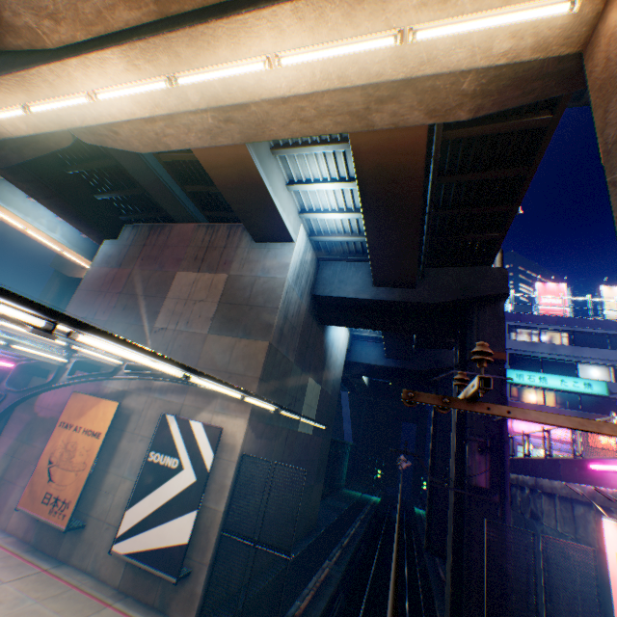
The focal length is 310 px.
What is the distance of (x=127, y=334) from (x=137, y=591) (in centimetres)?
978

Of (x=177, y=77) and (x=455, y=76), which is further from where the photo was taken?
(x=177, y=77)

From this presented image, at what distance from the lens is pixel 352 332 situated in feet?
92.2

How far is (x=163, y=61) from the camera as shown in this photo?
649 centimetres

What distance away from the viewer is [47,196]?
49.8ft

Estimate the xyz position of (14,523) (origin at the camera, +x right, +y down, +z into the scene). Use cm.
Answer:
(-1159, 851, 1218)

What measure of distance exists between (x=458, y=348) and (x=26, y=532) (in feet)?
65.0

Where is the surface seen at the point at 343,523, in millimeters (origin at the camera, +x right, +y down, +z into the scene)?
(2846, 17428, 24953)

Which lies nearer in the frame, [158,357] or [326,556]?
[158,357]

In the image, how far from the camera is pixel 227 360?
1273cm

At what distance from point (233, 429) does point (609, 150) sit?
11.9 metres

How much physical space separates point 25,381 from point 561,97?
915 inches

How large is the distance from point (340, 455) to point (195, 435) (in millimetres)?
34335

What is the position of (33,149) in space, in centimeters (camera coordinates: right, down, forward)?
(-1036, -597, 1162)

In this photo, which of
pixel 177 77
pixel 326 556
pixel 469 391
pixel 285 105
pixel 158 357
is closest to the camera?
pixel 469 391

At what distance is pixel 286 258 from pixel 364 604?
1736cm

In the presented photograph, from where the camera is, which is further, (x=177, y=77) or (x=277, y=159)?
(x=277, y=159)

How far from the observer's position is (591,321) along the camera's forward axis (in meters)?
29.7

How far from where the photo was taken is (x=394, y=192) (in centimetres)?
1031

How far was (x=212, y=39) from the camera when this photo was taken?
5.90m

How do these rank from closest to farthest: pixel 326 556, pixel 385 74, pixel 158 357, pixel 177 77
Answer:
pixel 158 357, pixel 385 74, pixel 177 77, pixel 326 556

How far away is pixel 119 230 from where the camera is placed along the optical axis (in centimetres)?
1805

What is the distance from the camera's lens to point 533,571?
312 inches
